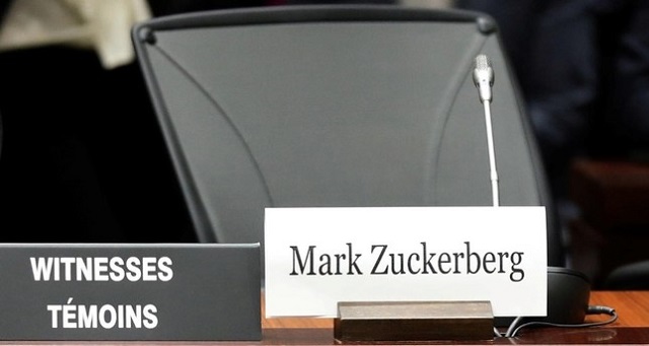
how far is the microphone stem at pixel (491, 154) from the chair backrest at pixel (331, 113) in real life
Answer in meters. Digits only.

0.60

how far is the spot at (536, 281) from the white nameplate card at pixel (405, 258) in real life
Answer in meters. Digits only.

0.14

how far is the spot at (455, 277) from the spot at (411, 117) in real life
Answer in meters. Digits only.

0.69

What's the distance from my viewpoint to the white nameplate card? Answer in meters. Digits only.

2.06

Is the camera closer to the microphone stem than to the chair backrest?

Yes.

Please tell me the depth of the spot at (411, 117) as seen from the camera. Answer in meters. Digits only.

2.73

Quick one: depth of the spot at (86, 267)? Answer in meters. Digits only.

2.05

